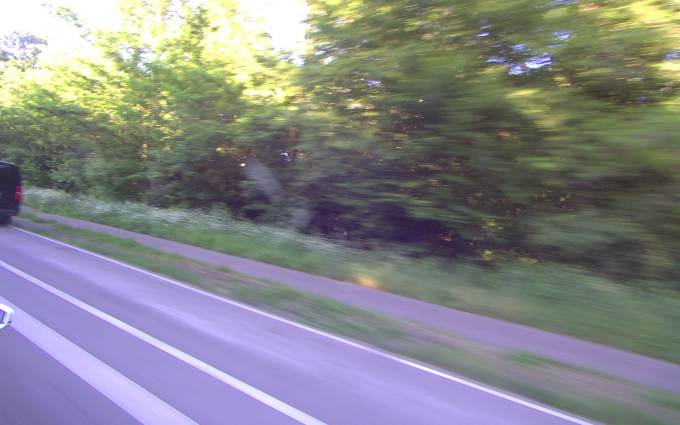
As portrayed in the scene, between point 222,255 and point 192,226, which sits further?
point 192,226

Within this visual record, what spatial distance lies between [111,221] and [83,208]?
10.0 ft

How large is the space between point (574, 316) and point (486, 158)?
11.7 ft

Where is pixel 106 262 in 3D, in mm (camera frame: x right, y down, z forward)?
(-5111, 851, 7596)

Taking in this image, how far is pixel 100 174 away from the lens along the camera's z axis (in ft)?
60.5

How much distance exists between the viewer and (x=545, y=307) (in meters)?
7.51

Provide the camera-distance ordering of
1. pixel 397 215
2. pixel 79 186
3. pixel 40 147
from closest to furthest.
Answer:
pixel 397 215, pixel 79 186, pixel 40 147

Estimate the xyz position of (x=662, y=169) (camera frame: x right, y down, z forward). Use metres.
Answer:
(7.73, -1.21, 8.41)

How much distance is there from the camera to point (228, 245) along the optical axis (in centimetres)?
1186

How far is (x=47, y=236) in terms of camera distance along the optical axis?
1047 cm

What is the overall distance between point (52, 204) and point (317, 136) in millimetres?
18029

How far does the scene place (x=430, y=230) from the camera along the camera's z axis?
11955 mm

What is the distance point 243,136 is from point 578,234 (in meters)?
11.8

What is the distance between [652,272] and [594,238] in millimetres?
1937

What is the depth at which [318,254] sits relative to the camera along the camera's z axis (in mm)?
9632

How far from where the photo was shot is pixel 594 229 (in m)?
8.00

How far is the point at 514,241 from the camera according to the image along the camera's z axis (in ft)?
50.2

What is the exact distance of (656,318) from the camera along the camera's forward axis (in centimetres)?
633

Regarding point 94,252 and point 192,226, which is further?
point 192,226

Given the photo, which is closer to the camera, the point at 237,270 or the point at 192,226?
the point at 237,270

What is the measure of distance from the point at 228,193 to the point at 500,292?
15617 mm

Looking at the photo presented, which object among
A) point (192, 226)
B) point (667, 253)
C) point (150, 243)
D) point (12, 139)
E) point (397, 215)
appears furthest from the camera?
point (12, 139)

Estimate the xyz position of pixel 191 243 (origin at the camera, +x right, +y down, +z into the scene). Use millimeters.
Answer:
(-5427, 756, 12600)
